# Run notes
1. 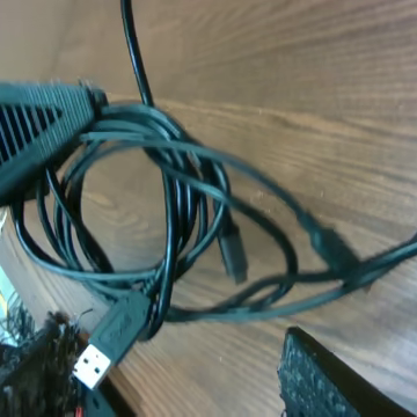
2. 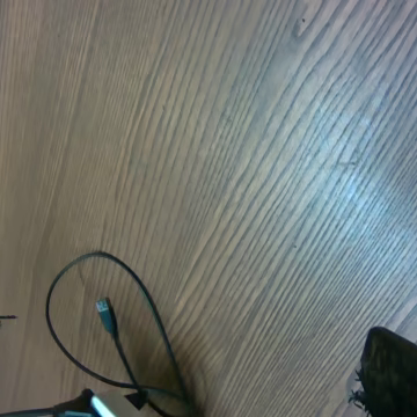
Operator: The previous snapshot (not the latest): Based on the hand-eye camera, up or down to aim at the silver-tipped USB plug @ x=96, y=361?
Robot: Down
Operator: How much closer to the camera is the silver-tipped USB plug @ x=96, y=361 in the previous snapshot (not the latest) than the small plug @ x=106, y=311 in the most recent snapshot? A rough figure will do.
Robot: 12 inches
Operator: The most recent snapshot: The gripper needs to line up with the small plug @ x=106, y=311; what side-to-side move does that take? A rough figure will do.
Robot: Left: 4 inches
